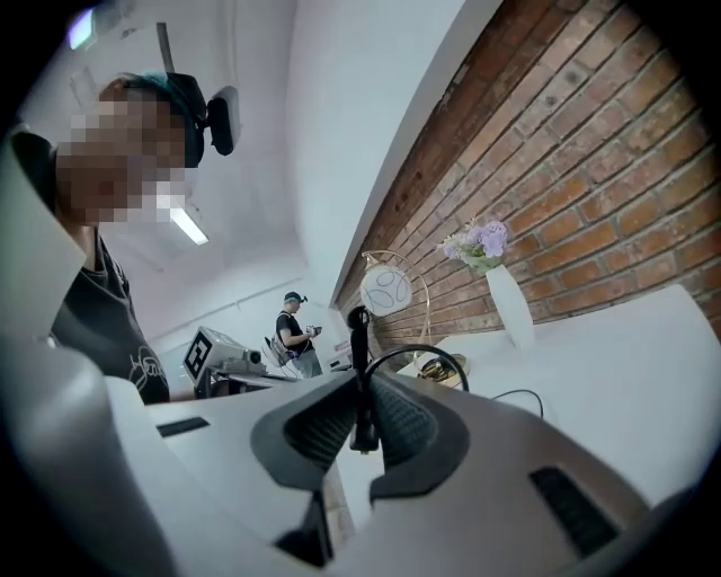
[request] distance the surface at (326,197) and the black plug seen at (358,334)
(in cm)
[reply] 103.2 cm
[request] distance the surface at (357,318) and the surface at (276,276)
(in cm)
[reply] 225.0 cm
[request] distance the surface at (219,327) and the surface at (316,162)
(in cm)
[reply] 301.9 cm
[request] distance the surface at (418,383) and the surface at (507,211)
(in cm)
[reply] 51.3 cm
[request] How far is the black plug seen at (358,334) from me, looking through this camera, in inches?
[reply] 50.0 in
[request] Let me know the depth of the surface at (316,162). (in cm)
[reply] 103.9 cm
